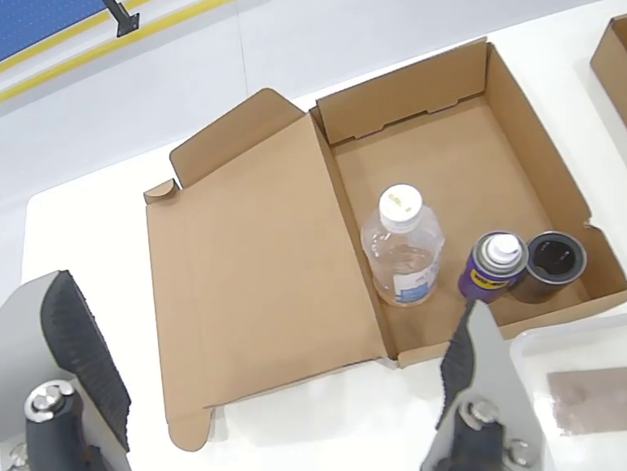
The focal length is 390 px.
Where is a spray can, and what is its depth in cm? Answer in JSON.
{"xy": [498, 256], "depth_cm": 31.9}
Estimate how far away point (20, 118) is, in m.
2.103
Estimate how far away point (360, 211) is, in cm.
48.1
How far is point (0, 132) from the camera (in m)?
2.124
